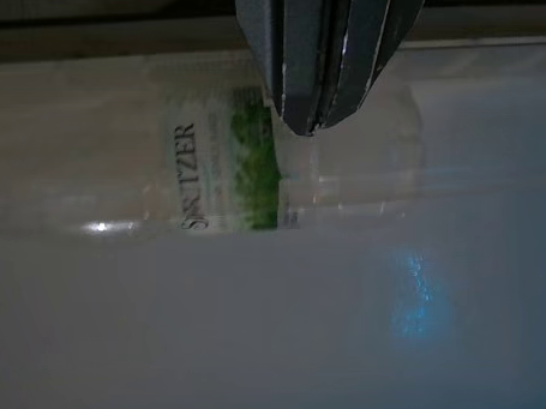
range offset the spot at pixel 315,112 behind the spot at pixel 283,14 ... 2.1 cm
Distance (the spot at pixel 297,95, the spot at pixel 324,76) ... 0.7 cm
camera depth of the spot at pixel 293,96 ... 8.7 cm
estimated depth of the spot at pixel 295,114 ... 9.3 cm
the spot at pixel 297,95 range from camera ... 8.7 cm
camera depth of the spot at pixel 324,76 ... 8.2 cm
